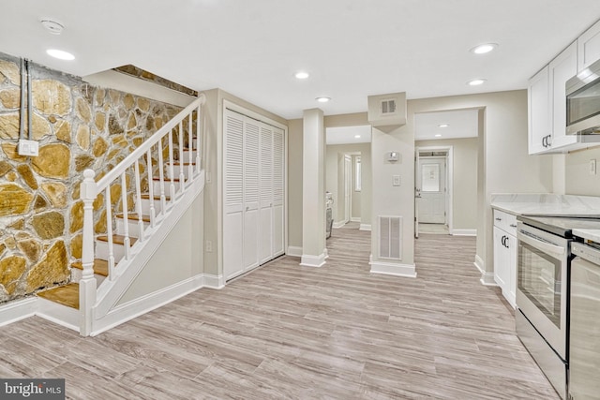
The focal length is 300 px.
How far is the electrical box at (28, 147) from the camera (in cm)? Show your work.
Edges: (17, 147), (39, 147)
True size: about 19.3 cm
Size in the image = 39 - 17 = 22 px
Distance from the camera = focal length * true size / size in the image = 300 * 19.3 / 22 = 263.2 cm
